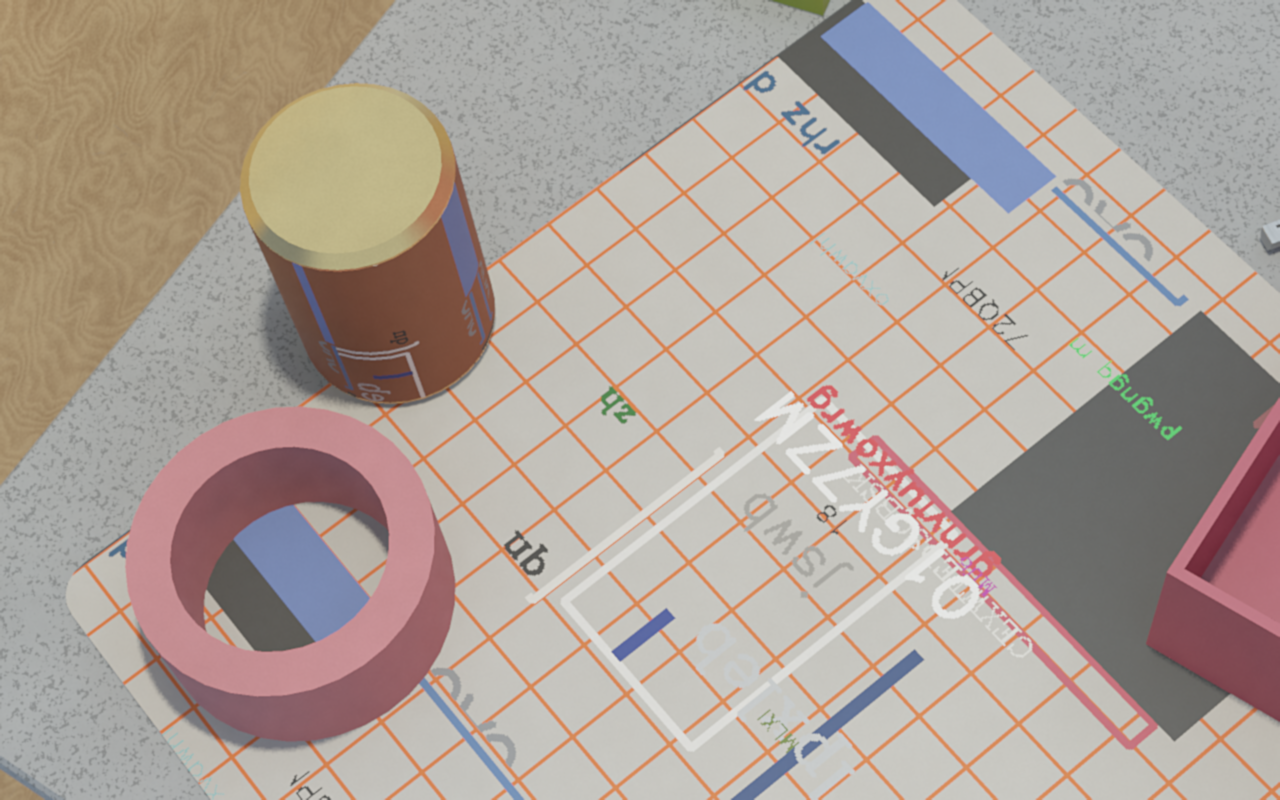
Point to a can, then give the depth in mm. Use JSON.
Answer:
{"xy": [370, 241], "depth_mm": 813}

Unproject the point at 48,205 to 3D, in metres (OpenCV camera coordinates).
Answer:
(-0.287, -0.094, 1.185)

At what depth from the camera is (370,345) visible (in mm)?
863

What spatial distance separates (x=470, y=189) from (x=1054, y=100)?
0.229 metres

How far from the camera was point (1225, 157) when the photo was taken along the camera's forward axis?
92.8 centimetres

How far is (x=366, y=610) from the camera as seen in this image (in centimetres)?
82.2

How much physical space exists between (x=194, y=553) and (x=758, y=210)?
9.81 inches

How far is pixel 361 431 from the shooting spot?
0.851m

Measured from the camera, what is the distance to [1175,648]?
83.1 centimetres

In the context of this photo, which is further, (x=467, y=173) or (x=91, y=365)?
(x=91, y=365)

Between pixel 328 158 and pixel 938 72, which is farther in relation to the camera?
pixel 938 72

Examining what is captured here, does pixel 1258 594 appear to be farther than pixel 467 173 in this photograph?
No

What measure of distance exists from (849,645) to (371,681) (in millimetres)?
167

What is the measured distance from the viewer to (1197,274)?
906 millimetres

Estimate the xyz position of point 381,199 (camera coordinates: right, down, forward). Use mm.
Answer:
(-87, -67, 820)

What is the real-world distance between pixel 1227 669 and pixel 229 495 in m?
0.351

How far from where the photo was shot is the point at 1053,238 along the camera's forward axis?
3.009 ft

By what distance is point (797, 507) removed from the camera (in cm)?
87.7
